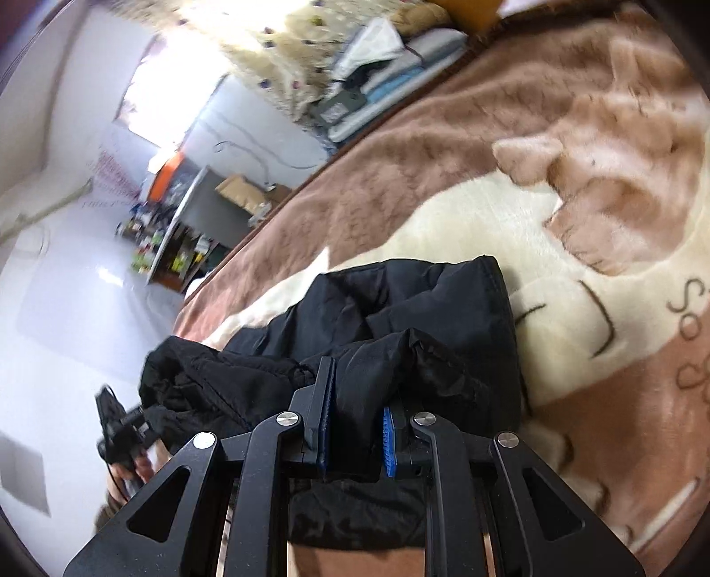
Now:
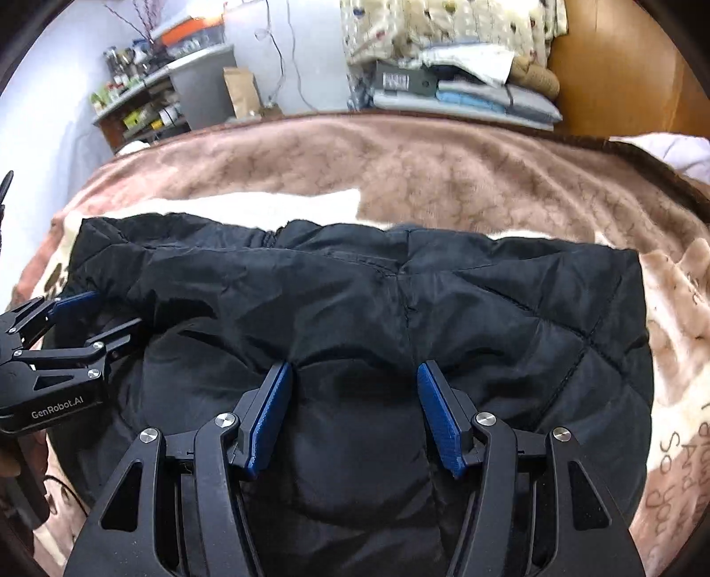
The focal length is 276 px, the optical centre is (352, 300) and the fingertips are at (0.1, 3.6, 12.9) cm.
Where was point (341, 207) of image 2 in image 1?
[321, 265]
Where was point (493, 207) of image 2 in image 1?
[402, 198]
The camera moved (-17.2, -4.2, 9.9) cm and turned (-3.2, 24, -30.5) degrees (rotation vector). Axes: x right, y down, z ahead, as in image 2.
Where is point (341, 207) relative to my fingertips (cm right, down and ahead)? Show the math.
Same point in image 1: (321, 265)
Lens distortion: small
Without the rotation = (321, 265) rotated by (3.2, -24, 30.5) degrees = (227, 198)
Shift in x = 227 - 341 = -114 px
Pixels from centre = 227 - 352 = -125 px
Depth = (focal length * move right - pixels from centre * move ahead) / shift = (276 * (-17.2) - (-125) * 9.9) / (-114) = (-4747.2 - (-1237.5)) / (-114) = -3509.7 / (-114) = 30.8 cm
Right of the camera: about -1.3 cm
Down from the camera: about -10.8 cm
Offset = (right, down, depth) - fingertips = (-1.3, -10.8, 30.8) - (0.1, 3.6, 12.9) = (-1.4, -14.4, 17.9) cm
Between the fingers? no
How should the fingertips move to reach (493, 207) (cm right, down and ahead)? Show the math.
Same point in image 1: (402, 198)
Lens distortion: too large to triangulate
Depth: about 27.4 cm
Right of the camera: about 16.1 cm
Down from the camera: about -10.7 cm
Offset = (right, down, depth) - fingertips = (16.1, -10.7, 27.4) - (0.1, 3.6, 12.9) = (16.0, -14.3, 14.5) cm
Between the fingers? no
